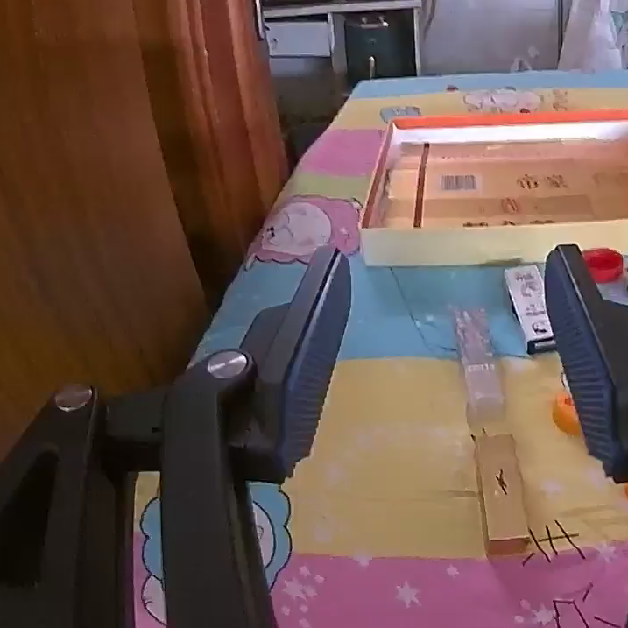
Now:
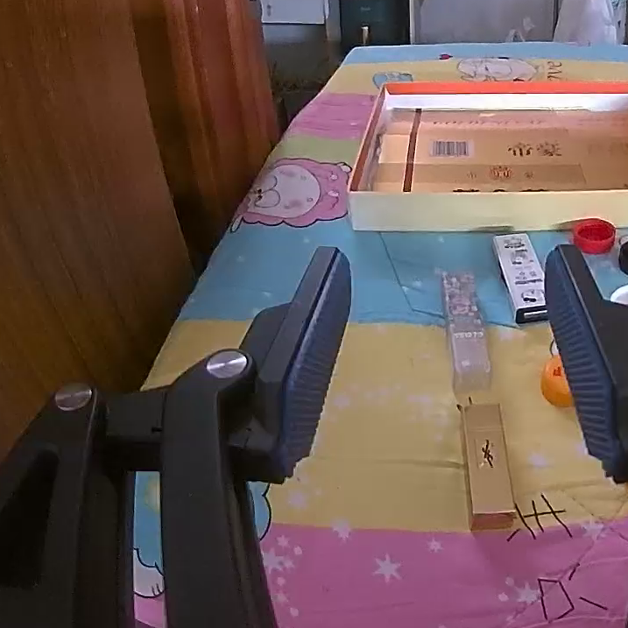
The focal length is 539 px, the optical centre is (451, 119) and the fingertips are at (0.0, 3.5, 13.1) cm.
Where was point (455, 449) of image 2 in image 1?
[470, 478]
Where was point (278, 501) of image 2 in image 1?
[300, 533]
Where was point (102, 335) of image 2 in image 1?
[120, 370]
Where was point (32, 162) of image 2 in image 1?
[51, 204]
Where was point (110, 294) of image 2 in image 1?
[130, 331]
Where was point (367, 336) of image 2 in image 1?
[383, 372]
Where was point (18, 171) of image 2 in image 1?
[37, 212]
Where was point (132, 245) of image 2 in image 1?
[148, 283]
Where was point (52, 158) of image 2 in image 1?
[70, 199]
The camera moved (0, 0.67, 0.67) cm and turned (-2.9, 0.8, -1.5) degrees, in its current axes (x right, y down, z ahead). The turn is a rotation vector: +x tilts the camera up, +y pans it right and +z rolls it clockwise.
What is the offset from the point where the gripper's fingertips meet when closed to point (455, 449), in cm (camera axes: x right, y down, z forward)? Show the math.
Match in image 1: (470, 478)
Lens distortion: too large to triangulate
Depth ≈ 21.8 cm
Right of the camera ≈ 0.2 cm
Down from the camera ≈ 15.4 cm
Offset = (right, down, depth) - fingertips = (0.2, 15.4, 21.8) - (0.0, 3.5, 13.1) = (0.2, 11.9, 8.7) cm
Would closing now pinch that exact spot? no
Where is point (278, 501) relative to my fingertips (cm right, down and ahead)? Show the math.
Match in image 1: (300, 533)
Lens distortion: too large to triangulate
Depth ≈ 18.5 cm
Right of the camera ≈ -7.6 cm
Down from the camera ≈ 16.9 cm
Offset = (right, down, depth) - fingertips = (-7.6, 16.9, 18.5) - (0.0, 3.5, 13.1) = (-7.6, 13.4, 5.4) cm
Would closing now pinch that exact spot? no
